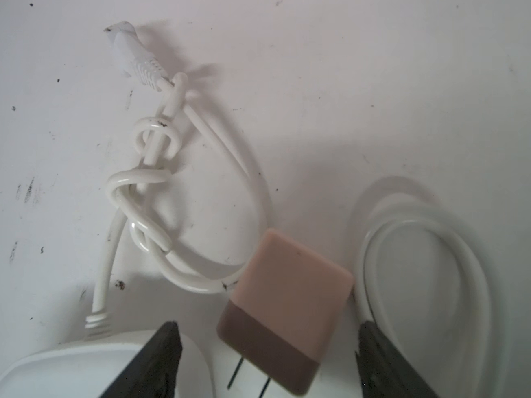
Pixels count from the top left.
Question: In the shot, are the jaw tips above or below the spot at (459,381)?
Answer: above

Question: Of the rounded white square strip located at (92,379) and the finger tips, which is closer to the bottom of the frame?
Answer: the rounded white square strip located at (92,379)

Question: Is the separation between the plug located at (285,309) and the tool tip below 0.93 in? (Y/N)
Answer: Y

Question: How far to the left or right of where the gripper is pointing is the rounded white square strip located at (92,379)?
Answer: left: 70 mm

